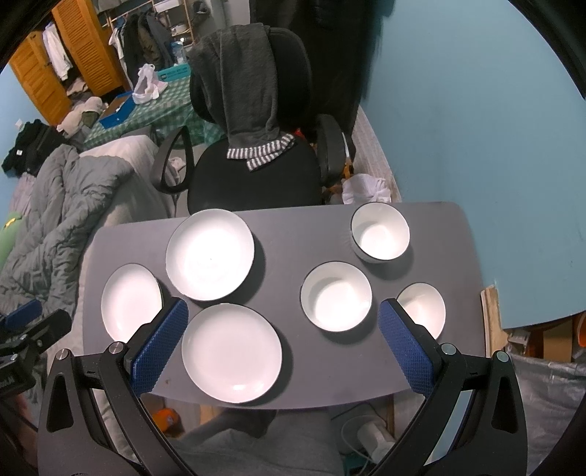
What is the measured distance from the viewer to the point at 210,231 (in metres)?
0.419

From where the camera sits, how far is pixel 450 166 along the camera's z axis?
455 mm

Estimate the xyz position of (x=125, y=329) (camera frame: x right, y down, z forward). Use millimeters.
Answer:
(-329, 189, 351)

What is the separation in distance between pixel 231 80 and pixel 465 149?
0.732 metres

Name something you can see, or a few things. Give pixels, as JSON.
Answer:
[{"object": "blue wall", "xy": [476, 128]}]

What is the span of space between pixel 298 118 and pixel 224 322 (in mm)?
726

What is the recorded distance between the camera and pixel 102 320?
14.37 inches

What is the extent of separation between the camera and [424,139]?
542 mm

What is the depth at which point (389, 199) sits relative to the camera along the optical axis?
2.605 ft

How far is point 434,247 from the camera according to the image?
1.312ft

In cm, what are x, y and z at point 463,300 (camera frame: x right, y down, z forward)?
(37.4, 13.2, 35.1)

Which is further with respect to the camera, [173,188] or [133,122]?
[133,122]

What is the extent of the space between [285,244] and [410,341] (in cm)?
35.1

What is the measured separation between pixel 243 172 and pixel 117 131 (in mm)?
1218

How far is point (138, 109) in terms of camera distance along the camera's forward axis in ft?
3.794

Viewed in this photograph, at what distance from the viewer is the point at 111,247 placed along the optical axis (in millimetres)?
430

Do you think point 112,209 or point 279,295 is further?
point 112,209

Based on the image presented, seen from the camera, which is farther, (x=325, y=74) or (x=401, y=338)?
(x=325, y=74)
